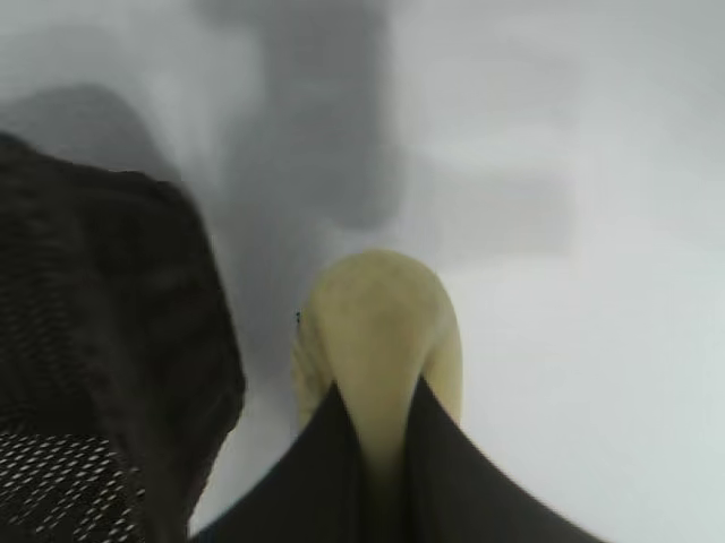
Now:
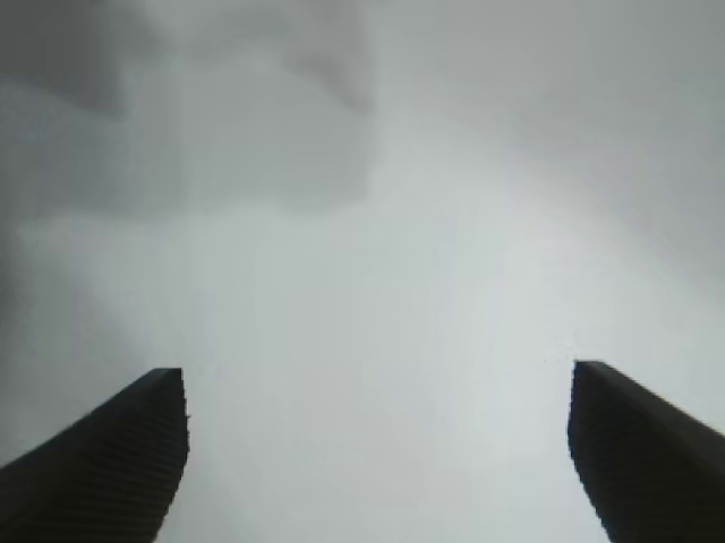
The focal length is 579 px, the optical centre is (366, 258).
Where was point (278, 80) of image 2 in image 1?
[232, 103]
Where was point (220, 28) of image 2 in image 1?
[184, 70]
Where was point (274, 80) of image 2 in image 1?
[230, 104]
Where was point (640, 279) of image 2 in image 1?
[580, 227]
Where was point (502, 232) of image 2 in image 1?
[440, 202]
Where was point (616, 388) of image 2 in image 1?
on the gripper
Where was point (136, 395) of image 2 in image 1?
on the gripper
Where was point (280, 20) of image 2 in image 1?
[226, 52]
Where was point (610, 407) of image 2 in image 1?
on the gripper
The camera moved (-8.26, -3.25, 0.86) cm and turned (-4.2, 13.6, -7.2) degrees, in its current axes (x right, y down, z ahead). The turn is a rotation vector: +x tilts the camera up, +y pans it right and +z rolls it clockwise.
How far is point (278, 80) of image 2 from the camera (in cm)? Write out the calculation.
Same point in image 1: (232, 103)
Lens distortion: small
Corrected for the turn = (232, 103) rotated by (4.2, -13.6, 7.2) degrees = (97, 14)
Parallax in x = 97 − 278 = -181 px
Pixels from centre = 97 − 366 = -269 px
Depth = (focal length × move right − pixels from centre × move ahead) ÷ parallax = (579 × (-8.26) − (-269) × 0.86) ÷ (-181) = (-4782.54 − (-231.34)) ÷ (-181) = -4551.2 ÷ (-181) = 25.1 cm
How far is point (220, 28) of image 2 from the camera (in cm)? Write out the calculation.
Same point in image 1: (184, 70)
Lens distortion: small
Corrected for the turn = (184, 70) rotated by (4.2, -13.6, 7.2) degrees = (42, -36)
Parallax in x = 42 − 220 = -178 px
Pixels from centre = 42 − 366 = -324 px
Depth = (focal length × move right − pixels from centre × move ahead) ÷ parallax = (579 × (-8.26) − (-324) × 0.86) ÷ (-178) = (-4782.54 − (-278.64)) ÷ (-178) = -4503.9 ÷ (-178) = 25.3 cm
